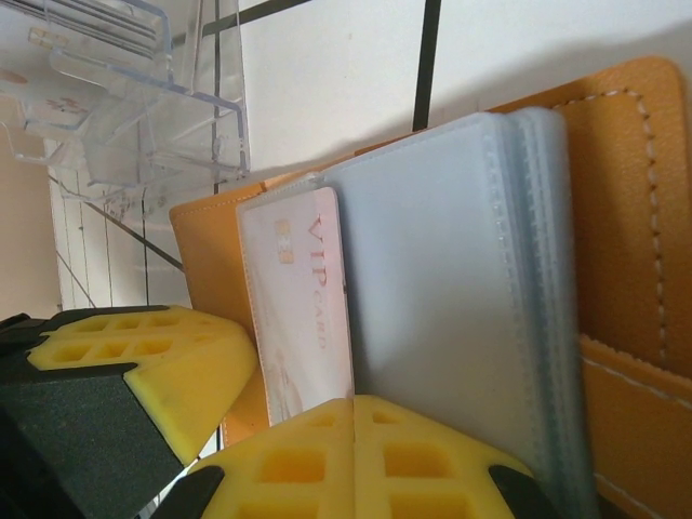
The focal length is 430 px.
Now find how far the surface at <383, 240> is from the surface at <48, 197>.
Approximately 0.648 metres.
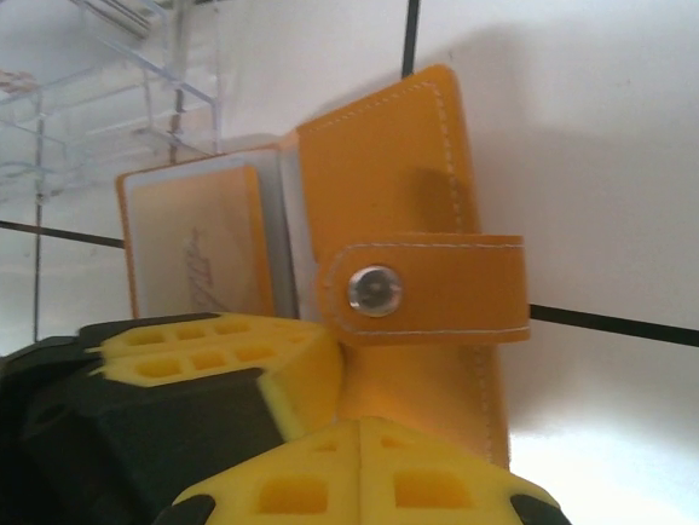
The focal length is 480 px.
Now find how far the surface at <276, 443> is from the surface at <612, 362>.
Approximately 0.086 metres.
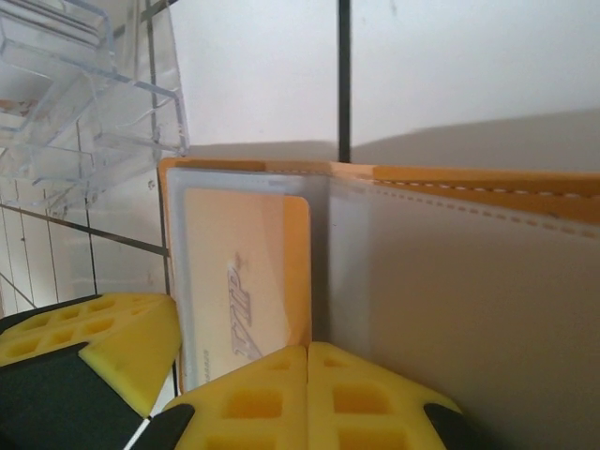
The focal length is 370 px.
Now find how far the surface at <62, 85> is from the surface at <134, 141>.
Approximately 0.034 metres.
